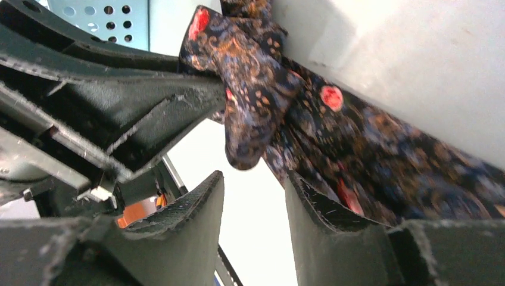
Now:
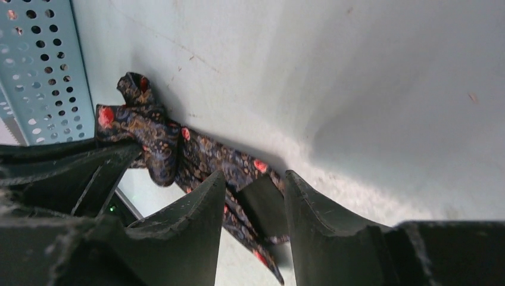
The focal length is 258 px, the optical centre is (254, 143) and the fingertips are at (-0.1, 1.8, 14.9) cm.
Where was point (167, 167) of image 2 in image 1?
[254, 140]
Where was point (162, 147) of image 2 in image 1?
[258, 102]
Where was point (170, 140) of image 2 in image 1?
[277, 94]
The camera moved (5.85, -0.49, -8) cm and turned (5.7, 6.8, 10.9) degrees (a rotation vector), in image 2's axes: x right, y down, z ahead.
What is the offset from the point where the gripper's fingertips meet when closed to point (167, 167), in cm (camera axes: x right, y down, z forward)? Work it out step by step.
Match in image 1: (254, 140)
Lens distortion: small
Without the rotation = (254, 140) rotated by (-5.7, -6.8, -10.9) degrees = (225, 169)
Shift in x = 225 - 167 = 58 px
Pixels from centre = 225 - 254 = -29 px
Depth = (focal length * move right - pixels from centre * move ahead) / shift = (258 * 5.85 - (-29) * (-8)) / 58 = (1509.3 - 232) / 58 = 1277.3 / 58 = 22.0 cm
Right of the camera = (x - centre x) * depth / focal length = (167 - 254) * 22.0 / 258 = -7.4 cm
Down from the camera = (y - centre y) * depth / focal length = (167 - 143) * 22.0 / 258 = 2.0 cm
From the fingertips = (right, down, depth) - fingertips = (-7.4, 2.0, 22.0) - (-0.1, 1.8, 14.9) = (-7.3, 0.2, 7.1) cm
Would closing now pinch that exact spot? no
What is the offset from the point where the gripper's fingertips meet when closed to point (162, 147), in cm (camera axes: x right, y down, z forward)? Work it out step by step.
Match in image 1: (258, 102)
Lens distortion: small
Without the rotation = (258, 102) rotated by (-5.7, -6.8, -10.9) degrees = (222, 131)
Shift in x = 222 - 162 = 60 px
Pixels from centre = 222 - 254 = -32 px
Depth = (focal length * move right - pixels from centre * move ahead) / shift = (258 * 5.85 - (-32) * (-8)) / 60 = (1509.3 - 256) / 60 = 1253.3 / 60 = 20.9 cm
Right of the camera = (x - centre x) * depth / focal length = (162 - 254) * 20.9 / 258 = -7.5 cm
Down from the camera = (y - centre y) * depth / focal length = (147 - 143) * 20.9 / 258 = 0.3 cm
From the fingertips = (right, down, depth) - fingertips = (-7.5, 0.3, 20.9) - (-0.1, 1.8, 14.9) = (-7.4, -1.5, 6.0) cm
Would closing now pinch that exact spot? no
